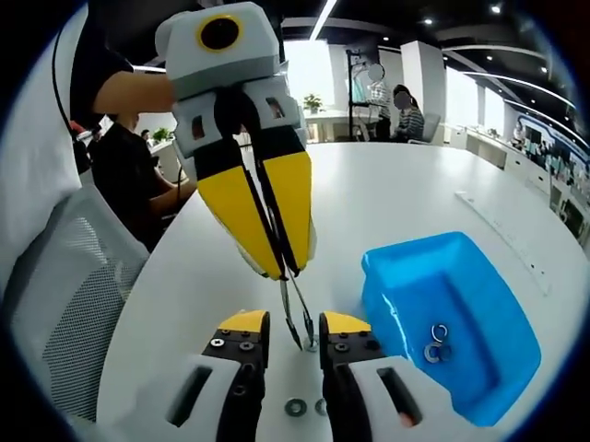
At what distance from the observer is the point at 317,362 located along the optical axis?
11.9cm

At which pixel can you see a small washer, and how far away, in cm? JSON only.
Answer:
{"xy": [312, 344], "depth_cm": 13.0}

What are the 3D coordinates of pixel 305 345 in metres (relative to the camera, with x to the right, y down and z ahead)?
(0.008, 0.094, 0.132)

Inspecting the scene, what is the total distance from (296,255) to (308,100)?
3.233 metres

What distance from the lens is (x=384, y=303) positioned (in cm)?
10.9

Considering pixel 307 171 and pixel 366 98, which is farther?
pixel 366 98

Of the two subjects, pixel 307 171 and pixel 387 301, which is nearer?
pixel 307 171

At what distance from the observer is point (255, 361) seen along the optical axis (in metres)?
0.062

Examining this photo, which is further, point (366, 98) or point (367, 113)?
point (367, 113)

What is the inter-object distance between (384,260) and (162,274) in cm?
25.0

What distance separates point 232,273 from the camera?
201mm

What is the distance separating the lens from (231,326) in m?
0.085

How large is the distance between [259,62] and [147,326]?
25.5 centimetres

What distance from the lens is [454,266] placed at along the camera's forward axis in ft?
0.485

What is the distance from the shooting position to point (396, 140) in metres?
1.776

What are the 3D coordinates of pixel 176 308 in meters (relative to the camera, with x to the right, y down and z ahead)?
(-0.125, 0.086, 0.162)

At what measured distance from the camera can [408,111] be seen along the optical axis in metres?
1.492

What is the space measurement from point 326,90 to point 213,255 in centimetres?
426.7

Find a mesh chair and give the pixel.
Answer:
(65, 304)

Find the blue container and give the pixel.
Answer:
(478, 276)
